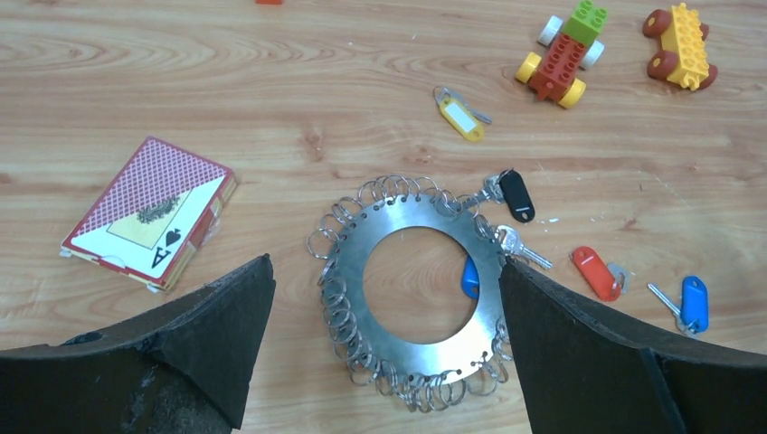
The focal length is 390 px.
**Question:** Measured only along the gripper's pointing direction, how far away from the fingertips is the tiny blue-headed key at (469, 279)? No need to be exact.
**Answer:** 7 centimeters

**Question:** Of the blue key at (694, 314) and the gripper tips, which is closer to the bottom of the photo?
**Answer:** The blue key at (694, 314)

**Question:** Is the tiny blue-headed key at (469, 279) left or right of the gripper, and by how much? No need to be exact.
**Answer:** Right by 6 centimeters

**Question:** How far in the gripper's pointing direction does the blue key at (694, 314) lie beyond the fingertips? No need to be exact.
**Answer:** 6 centimeters

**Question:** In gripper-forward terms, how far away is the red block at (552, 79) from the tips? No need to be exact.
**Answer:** 24 centimeters

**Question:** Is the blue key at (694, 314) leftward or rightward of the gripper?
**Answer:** Right

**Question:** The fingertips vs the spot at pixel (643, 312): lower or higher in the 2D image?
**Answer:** Higher

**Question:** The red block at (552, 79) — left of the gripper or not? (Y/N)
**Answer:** N

